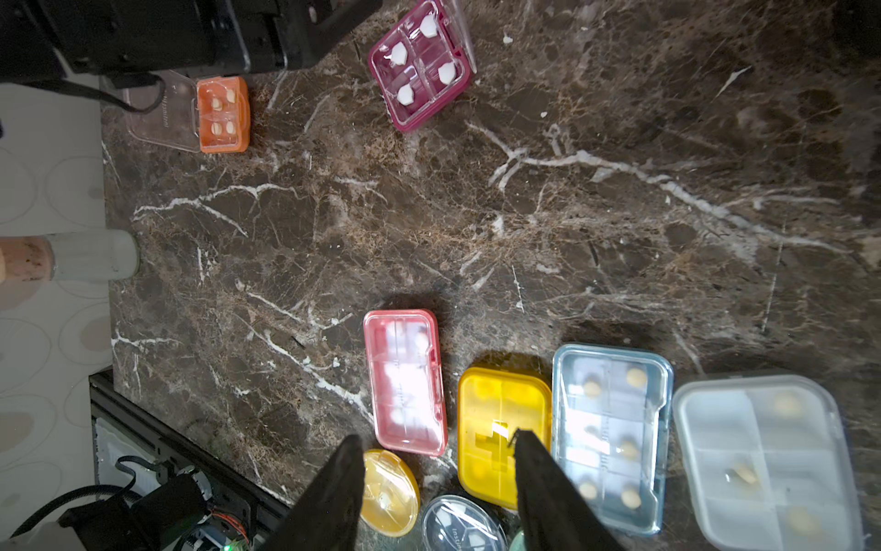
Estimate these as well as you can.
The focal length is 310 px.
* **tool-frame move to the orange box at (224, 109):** 0.229 m to the left, 0.087 m up, 0.297 m forward
